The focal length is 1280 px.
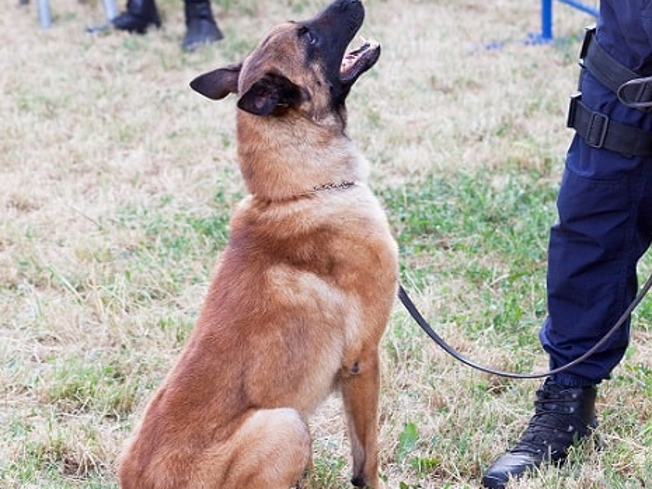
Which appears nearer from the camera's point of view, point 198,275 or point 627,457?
point 627,457

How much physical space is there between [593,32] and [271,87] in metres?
0.77

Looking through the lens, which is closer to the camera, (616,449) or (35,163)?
(616,449)

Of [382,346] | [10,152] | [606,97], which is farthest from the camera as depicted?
[10,152]

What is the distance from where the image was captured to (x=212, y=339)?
2.77 meters

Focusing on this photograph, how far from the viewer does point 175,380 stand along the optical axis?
276cm

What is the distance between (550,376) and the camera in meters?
3.24

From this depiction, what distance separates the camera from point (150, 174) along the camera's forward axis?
5517 mm

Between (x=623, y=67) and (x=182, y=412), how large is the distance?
123 cm

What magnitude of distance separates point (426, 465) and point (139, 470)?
0.86 meters

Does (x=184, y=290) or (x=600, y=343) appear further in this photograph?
(x=184, y=290)

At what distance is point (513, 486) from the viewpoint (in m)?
3.13

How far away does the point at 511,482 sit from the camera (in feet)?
10.3

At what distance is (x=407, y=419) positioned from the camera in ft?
11.4

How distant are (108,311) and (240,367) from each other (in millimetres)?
1479

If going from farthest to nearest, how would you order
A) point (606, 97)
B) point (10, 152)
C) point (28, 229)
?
point (10, 152) > point (28, 229) > point (606, 97)

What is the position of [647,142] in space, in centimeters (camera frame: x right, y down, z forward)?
(73, -23, 293)

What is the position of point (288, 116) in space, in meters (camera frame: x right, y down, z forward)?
(-0.09, -0.31, 3.08)

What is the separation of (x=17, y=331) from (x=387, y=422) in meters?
1.34

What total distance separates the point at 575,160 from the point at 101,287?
1.85m

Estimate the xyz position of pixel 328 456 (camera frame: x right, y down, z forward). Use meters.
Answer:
(0.01, 0.54, 3.30)

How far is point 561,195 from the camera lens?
310 cm

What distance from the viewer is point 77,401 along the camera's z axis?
3.64 meters
